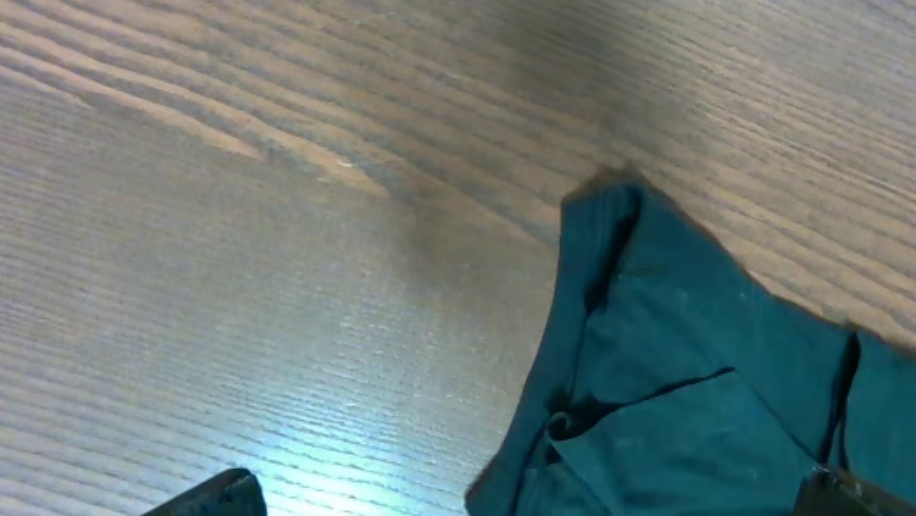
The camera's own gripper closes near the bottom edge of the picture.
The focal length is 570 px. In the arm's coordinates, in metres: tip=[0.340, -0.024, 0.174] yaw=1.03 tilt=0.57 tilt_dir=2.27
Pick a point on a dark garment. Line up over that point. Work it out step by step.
Dark garment: pixel (694, 383)
Going straight down, the gripper lands at: (451, 395)
Gap right in the picture: about 0.125 m
Gap up in the picture: about 0.005 m
Picture right, in the arm's axes = (cos(yaw), sin(yaw)) = (cos(1.03), sin(1.03)) = (0.515, 0.857)
Picture up, in the arm's axes = (-sin(yaw), cos(yaw)) = (-0.857, 0.515)
Move = gap right * picture right + gap up * picture up = 0.125 * (0.515, 0.857) + 0.005 * (-0.857, 0.515) = (0.060, 0.110) m
New position = tip + move = (0.340, -0.024) + (0.060, 0.110) = (0.400, 0.086) m
Length of the move = sqrt(0.060^2 + 0.110^2) = 0.125 m
Lined up already (within 0.02 m)? 0.125 >= 0.02, so no
